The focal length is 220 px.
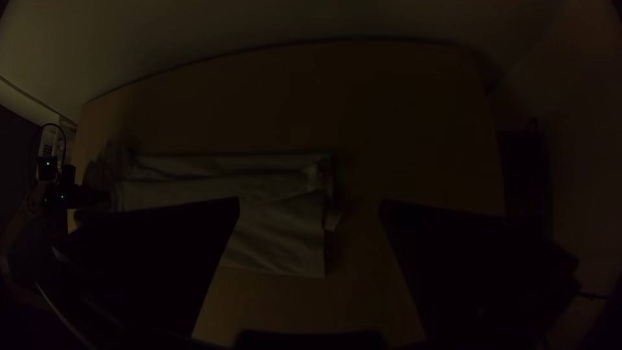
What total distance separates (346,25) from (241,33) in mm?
208

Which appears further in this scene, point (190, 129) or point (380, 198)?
point (190, 129)

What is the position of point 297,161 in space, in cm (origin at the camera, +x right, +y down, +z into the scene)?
(-1.8, 1.9, 33.0)

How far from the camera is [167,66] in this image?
1.455 feet

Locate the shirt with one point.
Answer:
(278, 233)

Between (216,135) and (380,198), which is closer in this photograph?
(380,198)

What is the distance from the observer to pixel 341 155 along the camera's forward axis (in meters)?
0.327

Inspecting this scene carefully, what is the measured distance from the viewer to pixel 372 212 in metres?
0.300

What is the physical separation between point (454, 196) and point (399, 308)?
0.194 metres

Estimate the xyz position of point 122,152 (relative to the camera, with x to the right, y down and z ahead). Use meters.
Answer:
(-0.428, 0.011, 0.376)

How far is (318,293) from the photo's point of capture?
27.9cm

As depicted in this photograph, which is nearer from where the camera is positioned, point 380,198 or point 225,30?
point 380,198

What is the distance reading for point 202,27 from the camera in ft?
1.160

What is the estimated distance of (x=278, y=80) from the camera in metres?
0.374

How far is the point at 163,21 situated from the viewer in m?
0.312

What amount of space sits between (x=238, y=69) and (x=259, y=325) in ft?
1.517

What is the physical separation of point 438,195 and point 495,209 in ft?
0.405

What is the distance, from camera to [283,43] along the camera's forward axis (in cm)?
42.2
